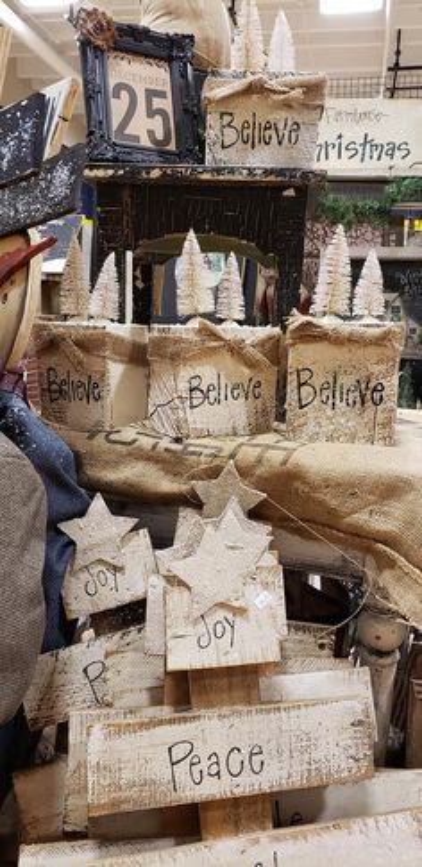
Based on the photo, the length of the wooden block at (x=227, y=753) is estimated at 34 centimeters.
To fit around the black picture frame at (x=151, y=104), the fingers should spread 17 centimeters.
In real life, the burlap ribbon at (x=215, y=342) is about 18 centimeters long.
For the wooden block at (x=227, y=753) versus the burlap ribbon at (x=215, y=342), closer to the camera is the wooden block.
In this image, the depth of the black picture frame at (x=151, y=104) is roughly 186 centimeters.
